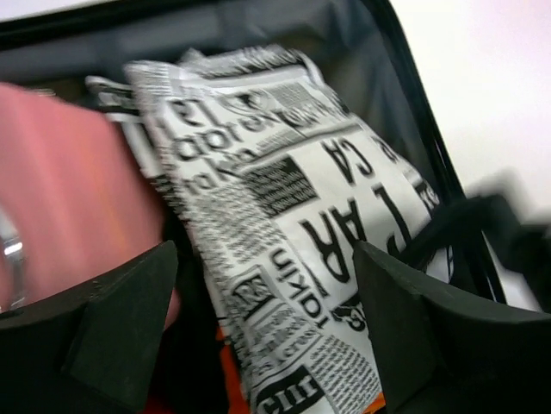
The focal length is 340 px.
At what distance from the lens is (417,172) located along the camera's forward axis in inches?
12.77

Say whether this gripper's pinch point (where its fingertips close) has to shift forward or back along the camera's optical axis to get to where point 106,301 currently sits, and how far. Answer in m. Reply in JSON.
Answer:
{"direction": "back", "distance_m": 0.060}

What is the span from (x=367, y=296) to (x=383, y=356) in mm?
23

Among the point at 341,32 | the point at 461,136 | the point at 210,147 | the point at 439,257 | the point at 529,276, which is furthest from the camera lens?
the point at 461,136

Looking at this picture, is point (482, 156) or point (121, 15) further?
point (482, 156)

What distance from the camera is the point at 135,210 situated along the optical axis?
0.251 metres

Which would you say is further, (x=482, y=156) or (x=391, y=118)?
(x=482, y=156)

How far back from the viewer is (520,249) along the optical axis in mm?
187

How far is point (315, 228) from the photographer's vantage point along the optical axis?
237mm

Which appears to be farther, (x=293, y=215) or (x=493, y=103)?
(x=493, y=103)

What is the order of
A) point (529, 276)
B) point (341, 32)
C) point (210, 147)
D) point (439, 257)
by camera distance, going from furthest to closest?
point (341, 32)
point (439, 257)
point (210, 147)
point (529, 276)

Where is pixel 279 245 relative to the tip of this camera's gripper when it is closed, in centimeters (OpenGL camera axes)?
(0.7, -0.6, -7.1)

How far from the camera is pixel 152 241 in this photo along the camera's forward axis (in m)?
0.258

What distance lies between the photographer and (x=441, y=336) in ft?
0.228

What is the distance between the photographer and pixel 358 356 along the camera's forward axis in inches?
7.91

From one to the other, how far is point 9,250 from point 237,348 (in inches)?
5.74

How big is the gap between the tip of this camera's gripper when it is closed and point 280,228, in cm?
7.7

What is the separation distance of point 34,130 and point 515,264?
0.296 m

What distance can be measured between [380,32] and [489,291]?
0.258 metres

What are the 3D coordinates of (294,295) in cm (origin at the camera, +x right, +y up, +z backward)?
(0.9, -5.4, -20.8)

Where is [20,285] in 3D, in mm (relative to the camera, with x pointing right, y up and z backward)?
(-152, -46, -196)

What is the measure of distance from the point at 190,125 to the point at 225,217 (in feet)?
0.265

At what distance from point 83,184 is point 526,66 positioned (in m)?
0.553

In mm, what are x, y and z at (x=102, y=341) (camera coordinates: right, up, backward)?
(-46, -35, -87)

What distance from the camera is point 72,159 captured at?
0.714 feet

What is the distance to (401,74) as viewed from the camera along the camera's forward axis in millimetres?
315

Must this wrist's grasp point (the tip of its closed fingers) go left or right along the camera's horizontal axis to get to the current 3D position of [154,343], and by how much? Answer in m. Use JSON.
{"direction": "left", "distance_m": 0.039}
